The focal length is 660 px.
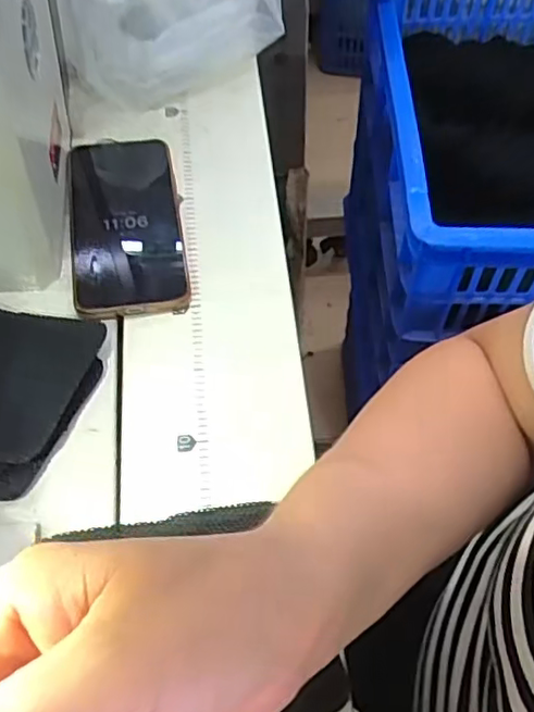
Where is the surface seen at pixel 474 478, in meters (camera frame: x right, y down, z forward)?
(0.091, 0.054, 0.288)

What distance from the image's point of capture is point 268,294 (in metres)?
0.467

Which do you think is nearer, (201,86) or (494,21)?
(201,86)

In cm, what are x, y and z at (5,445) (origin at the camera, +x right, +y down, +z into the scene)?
(-14.1, 4.8, 35.9)

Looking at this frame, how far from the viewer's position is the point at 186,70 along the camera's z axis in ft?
1.751

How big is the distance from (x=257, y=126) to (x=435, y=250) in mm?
180

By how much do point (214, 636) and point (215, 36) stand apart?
0.503m

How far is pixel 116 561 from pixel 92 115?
0.461 m

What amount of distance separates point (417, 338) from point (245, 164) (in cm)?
26.1

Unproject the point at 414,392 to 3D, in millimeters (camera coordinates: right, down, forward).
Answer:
(73, 18, 328)

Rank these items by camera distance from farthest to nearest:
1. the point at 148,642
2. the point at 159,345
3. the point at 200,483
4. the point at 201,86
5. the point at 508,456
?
the point at 201,86 > the point at 159,345 > the point at 200,483 > the point at 508,456 > the point at 148,642

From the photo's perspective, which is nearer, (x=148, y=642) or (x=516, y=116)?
(x=148, y=642)

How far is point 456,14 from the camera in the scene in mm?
833

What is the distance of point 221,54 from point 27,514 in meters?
0.392

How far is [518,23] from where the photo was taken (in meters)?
0.830

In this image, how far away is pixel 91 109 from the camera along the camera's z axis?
546mm

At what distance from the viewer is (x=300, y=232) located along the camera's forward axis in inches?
42.79

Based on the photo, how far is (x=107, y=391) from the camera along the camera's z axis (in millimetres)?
406

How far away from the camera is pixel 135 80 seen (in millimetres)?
520

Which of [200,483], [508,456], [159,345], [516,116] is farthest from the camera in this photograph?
[516,116]

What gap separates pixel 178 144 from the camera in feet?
1.691

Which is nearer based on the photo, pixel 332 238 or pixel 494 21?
pixel 494 21

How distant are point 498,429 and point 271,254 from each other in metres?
0.230
